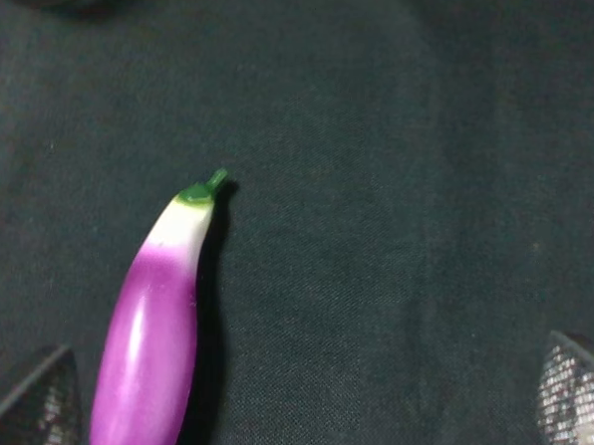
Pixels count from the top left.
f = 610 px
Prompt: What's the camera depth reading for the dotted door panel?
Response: I can't tell, because I don't see any dotted door panel.

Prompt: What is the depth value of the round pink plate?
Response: I can't find the round pink plate in this picture.

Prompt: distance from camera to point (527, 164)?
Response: I'd say 0.431 m.

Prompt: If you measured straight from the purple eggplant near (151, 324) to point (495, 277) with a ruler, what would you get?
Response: That's roughly 0.218 m.

